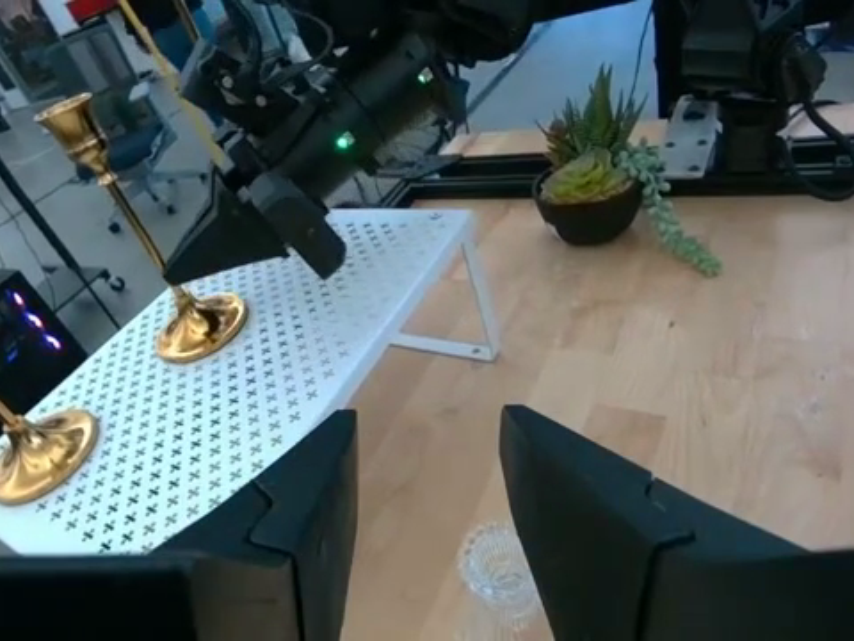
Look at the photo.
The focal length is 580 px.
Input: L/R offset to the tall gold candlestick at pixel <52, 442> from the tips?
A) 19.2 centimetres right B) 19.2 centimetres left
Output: B)
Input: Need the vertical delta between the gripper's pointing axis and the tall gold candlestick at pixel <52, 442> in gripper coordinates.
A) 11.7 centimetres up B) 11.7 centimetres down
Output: B)
